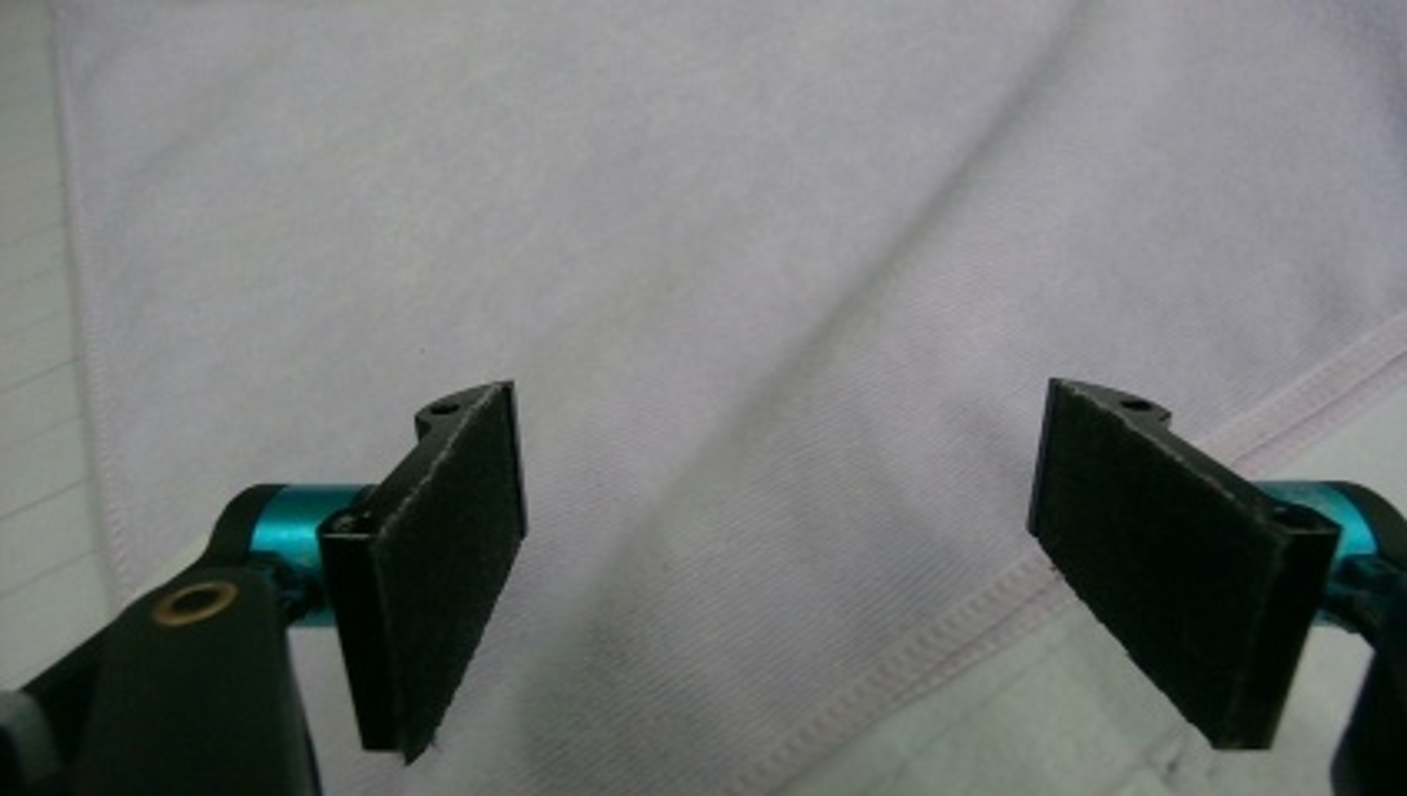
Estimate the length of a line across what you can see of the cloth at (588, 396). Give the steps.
Actual size ≈ 28.1 cm
Endpoints: (91, 396), (1358, 396)
Size in pixels = 1358 − 91 = 1267 px
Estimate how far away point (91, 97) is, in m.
0.240
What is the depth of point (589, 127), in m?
0.210
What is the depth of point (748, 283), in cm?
17.3
